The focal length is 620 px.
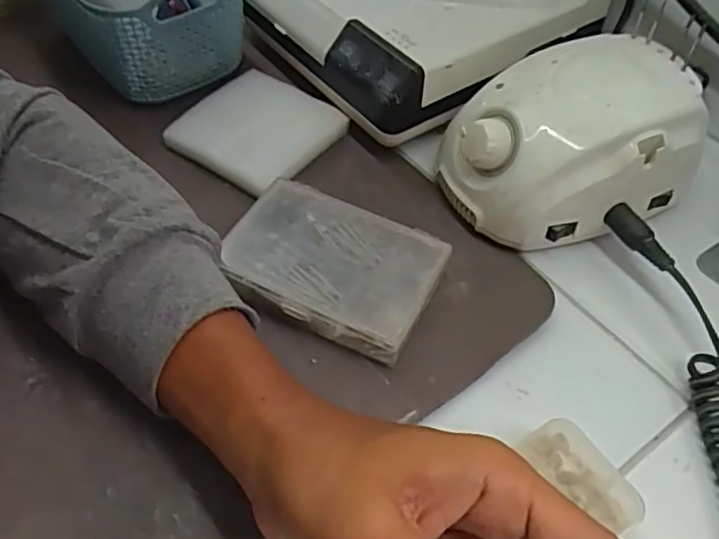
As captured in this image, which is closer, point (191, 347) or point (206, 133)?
point (191, 347)

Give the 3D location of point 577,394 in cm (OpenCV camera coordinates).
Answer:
(11.4, 6.5, 32.6)

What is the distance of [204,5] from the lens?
0.419 metres

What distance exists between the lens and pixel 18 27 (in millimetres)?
511

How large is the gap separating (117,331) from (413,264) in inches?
6.28

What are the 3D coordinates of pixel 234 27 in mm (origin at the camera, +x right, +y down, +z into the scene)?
(-93, -179, 454)

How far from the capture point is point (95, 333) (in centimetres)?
28.5

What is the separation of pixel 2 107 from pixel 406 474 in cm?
26.9

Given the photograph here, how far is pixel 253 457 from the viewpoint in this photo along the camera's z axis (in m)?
0.244

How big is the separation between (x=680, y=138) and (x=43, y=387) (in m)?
0.377

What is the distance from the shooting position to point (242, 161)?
40.6 cm

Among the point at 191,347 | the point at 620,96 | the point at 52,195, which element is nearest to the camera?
the point at 191,347

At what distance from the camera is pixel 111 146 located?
12.56 inches

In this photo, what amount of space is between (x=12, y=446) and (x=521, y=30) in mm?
395

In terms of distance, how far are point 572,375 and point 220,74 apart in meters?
0.330

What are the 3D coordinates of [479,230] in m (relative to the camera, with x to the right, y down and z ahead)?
(0.073, -0.024, 0.383)

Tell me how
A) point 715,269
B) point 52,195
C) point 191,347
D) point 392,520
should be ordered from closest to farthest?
point 392,520 < point 191,347 < point 52,195 < point 715,269

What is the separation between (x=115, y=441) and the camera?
299 millimetres

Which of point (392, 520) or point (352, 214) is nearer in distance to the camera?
point (392, 520)

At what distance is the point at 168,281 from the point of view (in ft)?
0.923

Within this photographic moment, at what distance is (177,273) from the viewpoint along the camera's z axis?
0.932ft

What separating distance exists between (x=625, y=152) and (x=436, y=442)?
0.210 metres

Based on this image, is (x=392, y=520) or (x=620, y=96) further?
(x=620, y=96)
